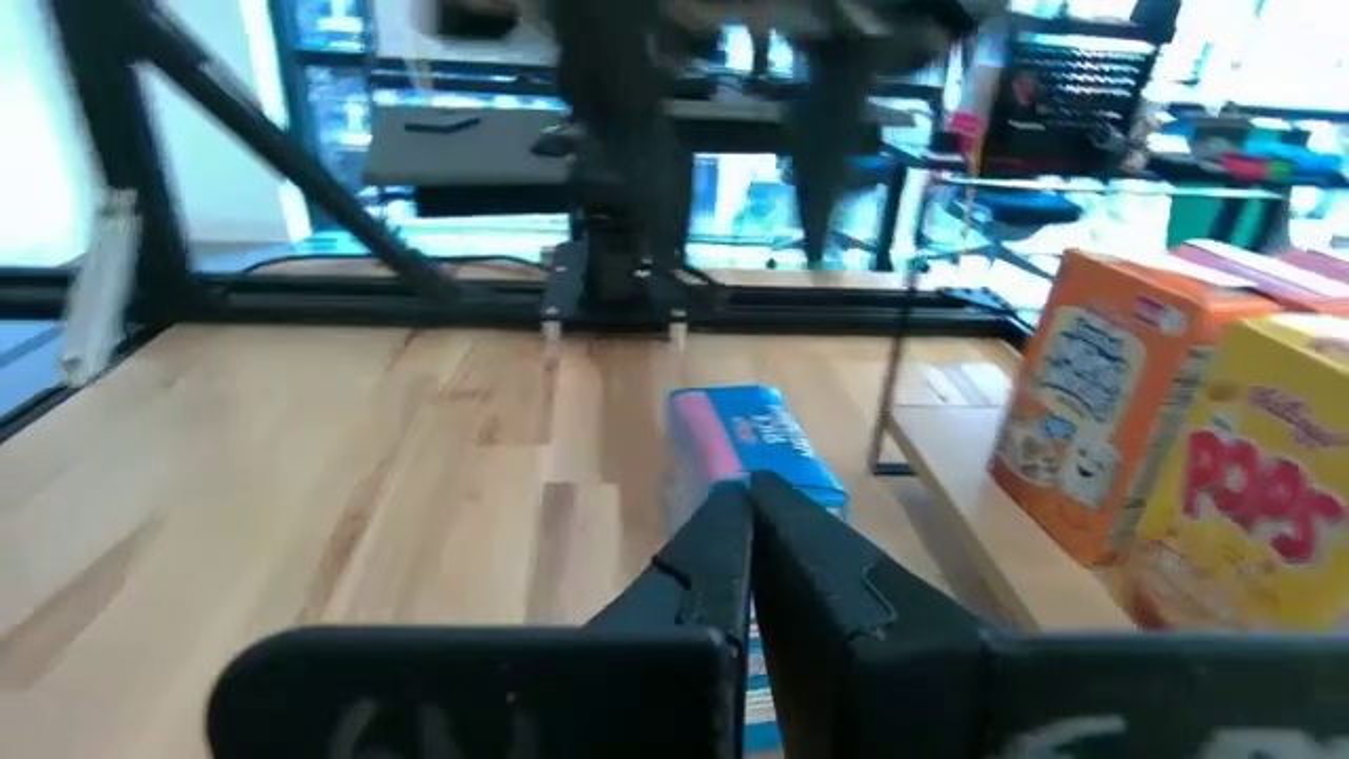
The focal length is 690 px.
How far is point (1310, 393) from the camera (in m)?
0.197
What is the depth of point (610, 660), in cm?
3.5
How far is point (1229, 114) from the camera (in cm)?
257.3
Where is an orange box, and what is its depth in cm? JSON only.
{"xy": [1141, 313], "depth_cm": 25.9}
